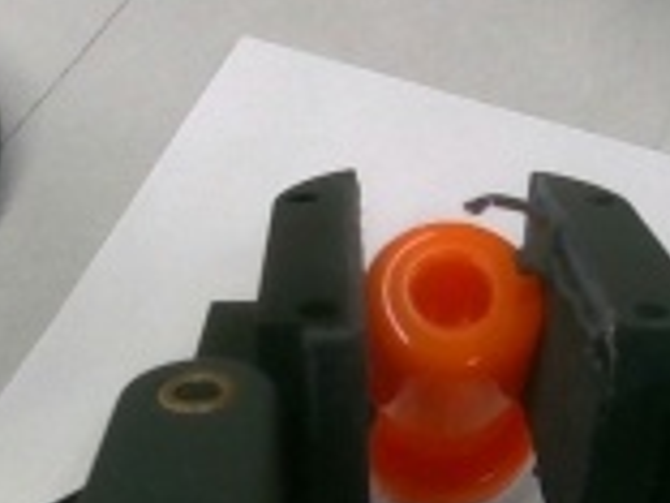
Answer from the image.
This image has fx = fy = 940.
[request] camera to point (x=19, y=496) distance pls
Spell it out.
[reply] one hundred thirteen millimetres
[request] camera to point (x=465, y=346) distance pls
Spell it out.
[reply] ninety-three millimetres
[request] camera to point (x=36, y=118) distance pls
Spell it out.
[reply] one hundred fifty millimetres
[request] camera to point (x=530, y=118) distance pls
Spell it out.
[reply] one hundred forty-six millimetres
[request] camera to point (x=45, y=272) distance pls
Spell it out.
[reply] one hundred thirty-three millimetres
[request] camera to point (x=474, y=79) distance pls
Spell it out.
[reply] one hundred fifty-two millimetres
[request] Depth to point (x=178, y=440), please. Spell it out.
[reply] sixty-five millimetres
